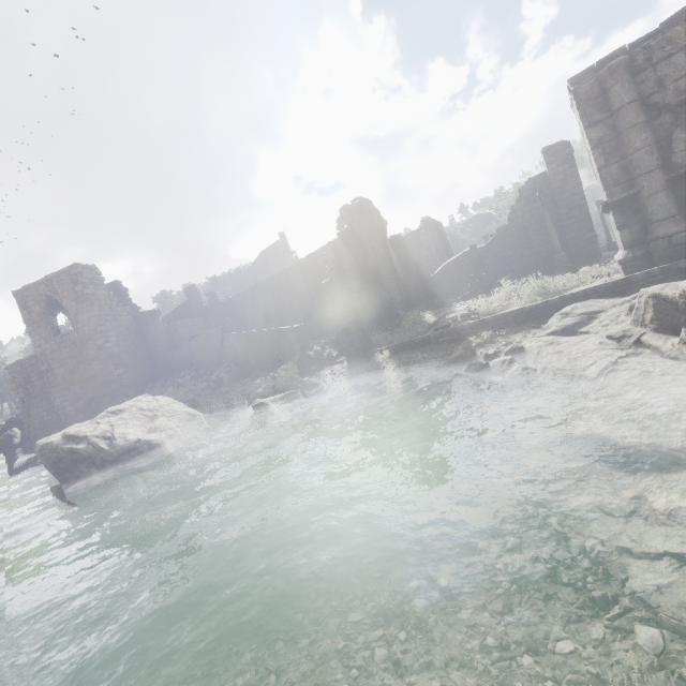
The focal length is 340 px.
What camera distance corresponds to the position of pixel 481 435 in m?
7.27

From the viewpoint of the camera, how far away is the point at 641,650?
122 inches

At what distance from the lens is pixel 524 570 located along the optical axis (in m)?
4.26

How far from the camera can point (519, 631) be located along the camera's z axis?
11.9 feet

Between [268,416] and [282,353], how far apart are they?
261 inches

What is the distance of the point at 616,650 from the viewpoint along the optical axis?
3152 mm

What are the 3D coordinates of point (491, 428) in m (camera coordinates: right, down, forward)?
(3.15, 1.81, 7.28)

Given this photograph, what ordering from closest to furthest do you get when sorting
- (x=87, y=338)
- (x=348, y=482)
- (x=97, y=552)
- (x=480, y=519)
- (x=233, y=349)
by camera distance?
(x=480, y=519) < (x=348, y=482) < (x=97, y=552) < (x=233, y=349) < (x=87, y=338)

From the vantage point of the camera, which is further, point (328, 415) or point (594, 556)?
point (328, 415)

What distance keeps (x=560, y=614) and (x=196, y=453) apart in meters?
12.4

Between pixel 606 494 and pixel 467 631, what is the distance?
8.21ft

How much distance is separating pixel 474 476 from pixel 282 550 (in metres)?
3.95

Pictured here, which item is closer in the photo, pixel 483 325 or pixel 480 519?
pixel 480 519

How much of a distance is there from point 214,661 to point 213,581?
76.0 inches

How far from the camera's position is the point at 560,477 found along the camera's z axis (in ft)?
17.4

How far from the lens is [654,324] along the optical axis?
658cm

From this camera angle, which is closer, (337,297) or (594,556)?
(594,556)

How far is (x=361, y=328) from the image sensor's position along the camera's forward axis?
16109 millimetres

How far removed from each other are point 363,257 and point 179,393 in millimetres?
14601

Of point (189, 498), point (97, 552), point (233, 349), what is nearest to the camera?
point (97, 552)

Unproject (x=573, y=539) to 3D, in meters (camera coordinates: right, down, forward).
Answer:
(2.91, 2.48, 4.32)

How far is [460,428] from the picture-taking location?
25.3 ft

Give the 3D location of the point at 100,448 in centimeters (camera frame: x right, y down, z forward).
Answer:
(-763, 332, 1077)
